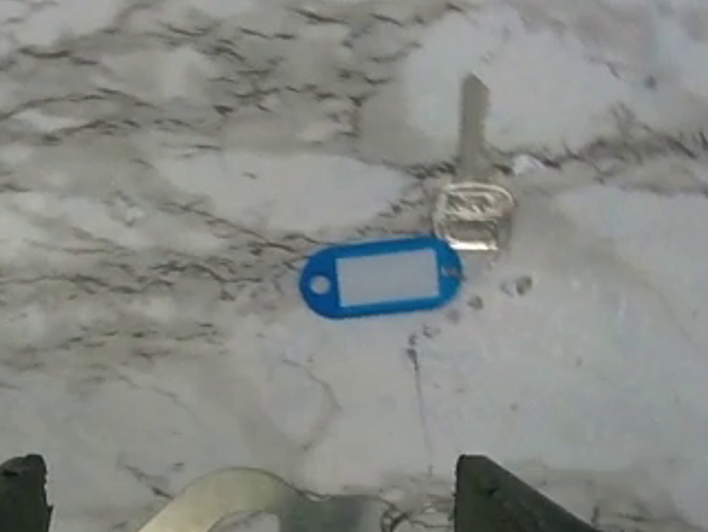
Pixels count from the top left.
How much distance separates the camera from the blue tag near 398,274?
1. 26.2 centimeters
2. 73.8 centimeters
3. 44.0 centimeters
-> 1. 26.2 centimeters
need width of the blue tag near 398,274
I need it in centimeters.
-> 2.2 centimeters
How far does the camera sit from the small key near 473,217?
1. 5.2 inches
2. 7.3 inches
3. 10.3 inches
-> 3. 10.3 inches
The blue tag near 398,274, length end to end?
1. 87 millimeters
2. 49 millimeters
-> 2. 49 millimeters
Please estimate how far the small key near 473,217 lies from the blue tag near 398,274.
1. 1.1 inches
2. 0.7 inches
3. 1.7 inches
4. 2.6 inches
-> 1. 1.1 inches
